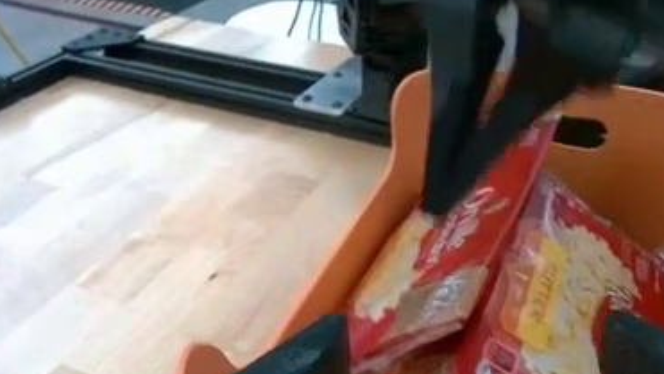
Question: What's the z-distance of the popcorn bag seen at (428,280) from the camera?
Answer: ~22.6 cm

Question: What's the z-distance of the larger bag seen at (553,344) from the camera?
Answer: ~20.5 cm

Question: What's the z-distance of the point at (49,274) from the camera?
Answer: ~41.2 cm

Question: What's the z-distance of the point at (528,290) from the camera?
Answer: ~21.7 cm

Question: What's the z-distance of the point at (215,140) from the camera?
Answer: ~54.0 cm

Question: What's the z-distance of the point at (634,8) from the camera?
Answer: ~16.1 cm

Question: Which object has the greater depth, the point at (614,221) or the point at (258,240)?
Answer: the point at (258,240)

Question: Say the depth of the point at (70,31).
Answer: ~318.3 cm

